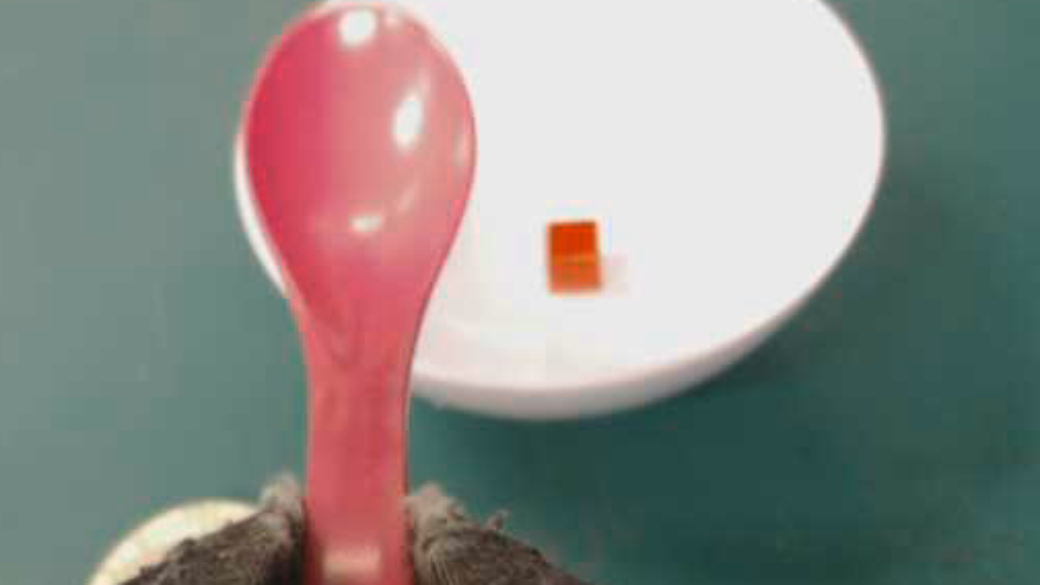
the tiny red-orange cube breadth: 1.4 centimeters
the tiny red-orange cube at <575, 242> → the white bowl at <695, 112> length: 5.2 centimeters
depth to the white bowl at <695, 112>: 37.8 centimeters
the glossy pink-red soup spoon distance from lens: 17.4 centimeters
